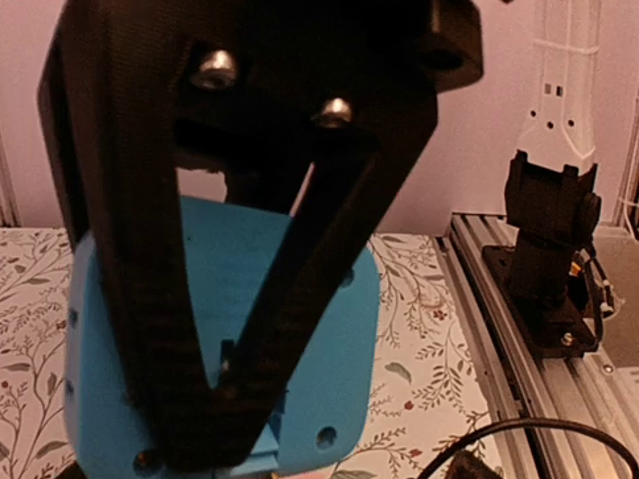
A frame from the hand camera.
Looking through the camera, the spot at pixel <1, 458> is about 9.2 inches away.
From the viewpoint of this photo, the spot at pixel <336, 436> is 3.7 inches away.
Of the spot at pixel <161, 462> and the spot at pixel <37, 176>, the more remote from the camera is the spot at pixel <37, 176>.
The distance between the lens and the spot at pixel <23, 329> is 14.6 inches.
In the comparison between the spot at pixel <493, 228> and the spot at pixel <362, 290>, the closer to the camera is the spot at pixel <362, 290>.
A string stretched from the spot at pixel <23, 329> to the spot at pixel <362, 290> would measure 16.3 inches.
